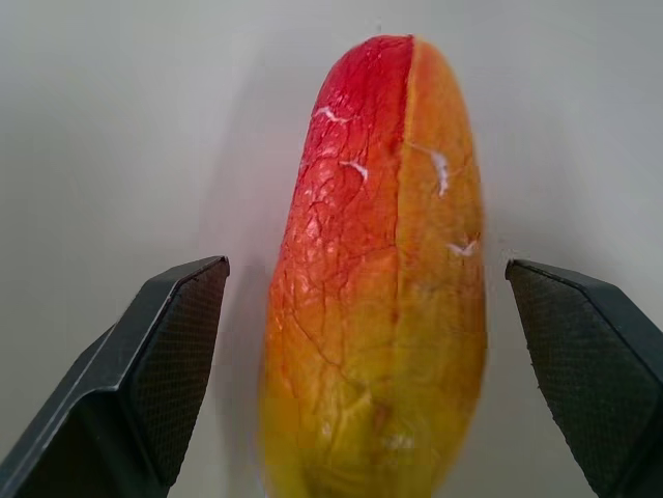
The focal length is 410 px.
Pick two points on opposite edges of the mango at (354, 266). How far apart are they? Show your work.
True size ≈ 4.1 cm
Opposite edges: (276, 266), (483, 266)
Apparent size = 483 - 276 = 207 px
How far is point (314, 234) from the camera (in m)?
0.076
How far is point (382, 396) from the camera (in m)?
0.064
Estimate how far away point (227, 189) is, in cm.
13.1
